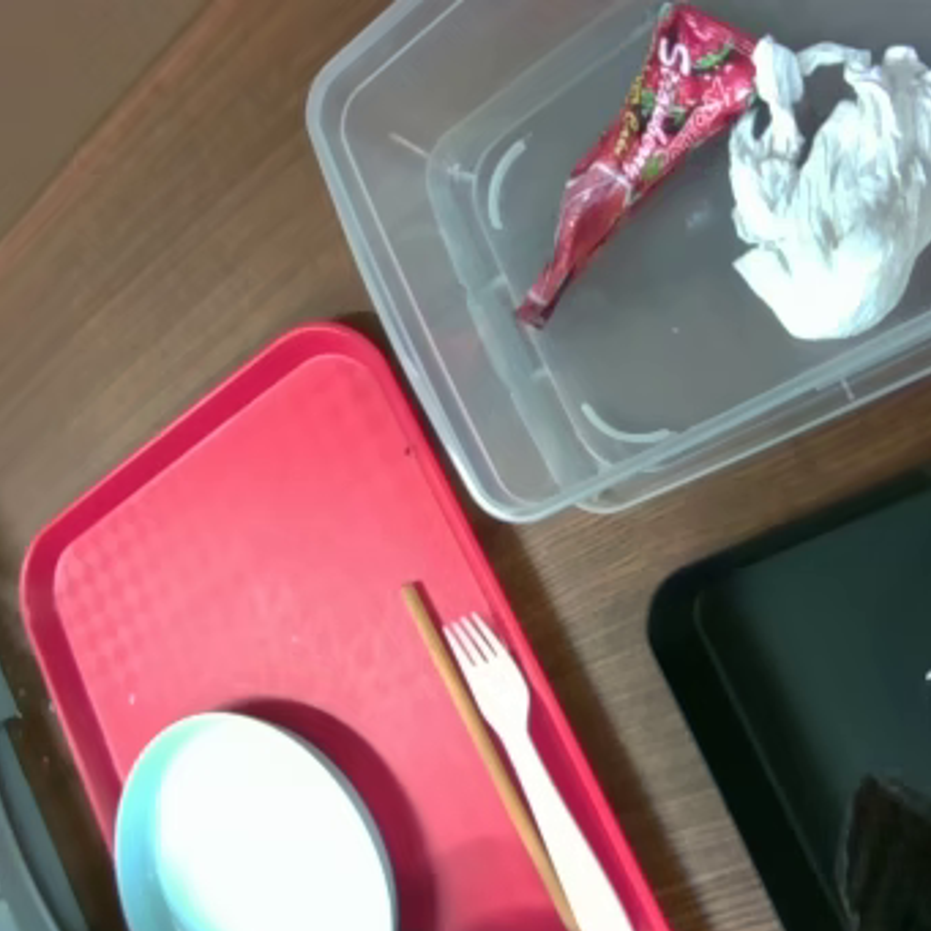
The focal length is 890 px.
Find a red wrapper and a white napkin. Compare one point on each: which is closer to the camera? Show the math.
Red wrapper: pixel (692, 86), depth: about 34.1 cm
White napkin: pixel (839, 217), depth: about 29.8 cm
Comparison: 29.8 < 34.1
Closer: white napkin
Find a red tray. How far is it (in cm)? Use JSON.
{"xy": [219, 571], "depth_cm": 48.6}
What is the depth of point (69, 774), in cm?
55.4
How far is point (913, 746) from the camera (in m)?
0.324
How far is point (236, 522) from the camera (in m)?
0.480
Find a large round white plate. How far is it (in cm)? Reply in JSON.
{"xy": [249, 858], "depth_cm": 47.8}
